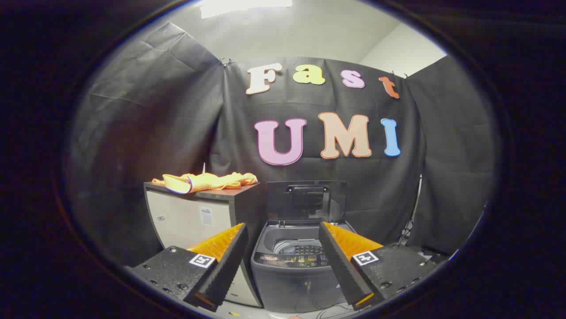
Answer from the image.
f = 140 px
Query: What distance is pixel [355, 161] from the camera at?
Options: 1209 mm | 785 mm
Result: 785 mm
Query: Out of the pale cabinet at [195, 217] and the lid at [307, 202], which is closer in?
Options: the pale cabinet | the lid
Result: the pale cabinet
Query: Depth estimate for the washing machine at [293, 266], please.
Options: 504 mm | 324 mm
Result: 324 mm
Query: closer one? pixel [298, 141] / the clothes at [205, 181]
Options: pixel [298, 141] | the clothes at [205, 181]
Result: the clothes at [205, 181]
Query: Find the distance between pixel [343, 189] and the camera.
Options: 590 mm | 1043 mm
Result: 590 mm
